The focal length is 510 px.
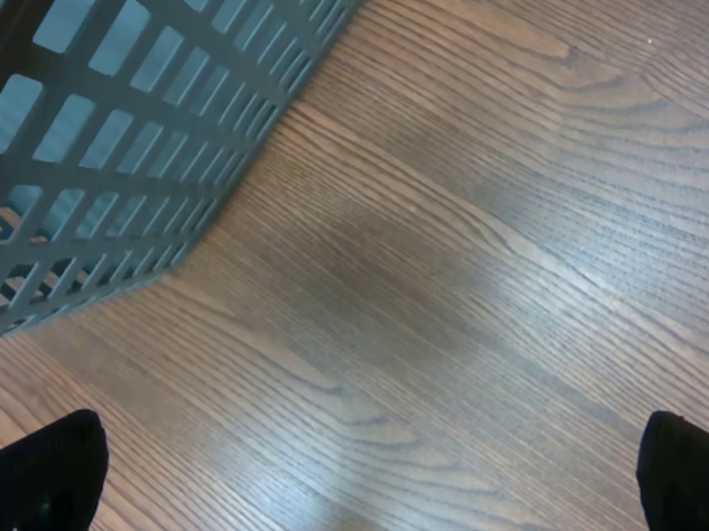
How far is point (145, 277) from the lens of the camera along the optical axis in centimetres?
33.6

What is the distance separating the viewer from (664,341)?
0.33 metres

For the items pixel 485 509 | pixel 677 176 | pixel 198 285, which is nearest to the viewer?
pixel 677 176

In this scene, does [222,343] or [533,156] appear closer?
[533,156]

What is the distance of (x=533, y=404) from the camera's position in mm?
347

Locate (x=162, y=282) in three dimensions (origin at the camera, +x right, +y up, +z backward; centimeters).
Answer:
(-14.8, -1.3, -39.5)

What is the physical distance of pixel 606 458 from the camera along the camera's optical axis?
340 millimetres

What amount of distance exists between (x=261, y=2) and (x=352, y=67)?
13.8 centimetres

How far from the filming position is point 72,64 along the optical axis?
156 mm

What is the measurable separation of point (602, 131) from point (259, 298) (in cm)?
26.7

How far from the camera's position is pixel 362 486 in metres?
0.37

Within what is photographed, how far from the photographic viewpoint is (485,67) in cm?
34.4

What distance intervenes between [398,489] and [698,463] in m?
0.32

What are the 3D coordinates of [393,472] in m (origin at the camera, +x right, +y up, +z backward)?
(0.028, -0.151, -0.368)

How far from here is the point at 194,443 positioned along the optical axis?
0.40 metres

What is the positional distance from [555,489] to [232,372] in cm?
24.7

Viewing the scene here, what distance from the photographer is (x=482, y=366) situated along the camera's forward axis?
353mm

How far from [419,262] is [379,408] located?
0.362ft

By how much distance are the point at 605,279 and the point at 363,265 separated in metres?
0.17

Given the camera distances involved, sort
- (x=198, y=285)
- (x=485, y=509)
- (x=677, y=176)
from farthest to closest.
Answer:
(x=198, y=285)
(x=485, y=509)
(x=677, y=176)

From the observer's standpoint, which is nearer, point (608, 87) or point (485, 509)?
point (608, 87)

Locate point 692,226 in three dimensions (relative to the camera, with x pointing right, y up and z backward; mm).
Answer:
(221, 25, -323)

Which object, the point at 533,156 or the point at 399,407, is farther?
the point at 399,407
